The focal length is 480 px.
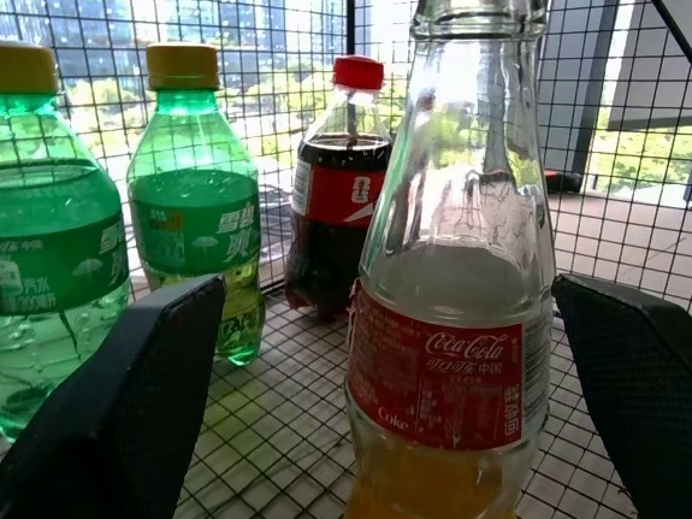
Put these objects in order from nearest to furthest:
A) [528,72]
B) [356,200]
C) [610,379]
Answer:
1. [610,379]
2. [528,72]
3. [356,200]

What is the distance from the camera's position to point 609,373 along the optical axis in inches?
3.18

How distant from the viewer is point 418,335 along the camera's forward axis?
111 mm

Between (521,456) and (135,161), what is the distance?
0.638 feet

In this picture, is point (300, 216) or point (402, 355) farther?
point (300, 216)

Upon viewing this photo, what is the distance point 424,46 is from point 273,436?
174 millimetres

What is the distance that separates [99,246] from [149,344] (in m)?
0.134

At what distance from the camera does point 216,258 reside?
0.729 ft

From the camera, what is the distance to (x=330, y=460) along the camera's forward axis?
201mm

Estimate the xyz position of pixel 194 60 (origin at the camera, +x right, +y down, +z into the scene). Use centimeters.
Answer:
(-6.7, -8.8, 20.8)

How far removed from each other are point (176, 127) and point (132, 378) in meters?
0.176

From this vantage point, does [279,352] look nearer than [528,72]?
No

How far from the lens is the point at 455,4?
99 mm

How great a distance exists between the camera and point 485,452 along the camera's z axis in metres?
0.113

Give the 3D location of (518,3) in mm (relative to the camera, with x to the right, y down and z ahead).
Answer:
(36, -53, 98)

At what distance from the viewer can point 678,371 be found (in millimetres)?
64

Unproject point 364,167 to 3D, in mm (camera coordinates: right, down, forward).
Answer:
(10, -52, 269)

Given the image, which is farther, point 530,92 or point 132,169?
point 132,169

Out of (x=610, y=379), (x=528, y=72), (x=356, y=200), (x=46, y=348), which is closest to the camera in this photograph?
(x=610, y=379)

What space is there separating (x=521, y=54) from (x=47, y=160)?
161 millimetres

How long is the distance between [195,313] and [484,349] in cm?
6.3

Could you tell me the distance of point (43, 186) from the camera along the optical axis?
0.549ft

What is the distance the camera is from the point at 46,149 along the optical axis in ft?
0.560
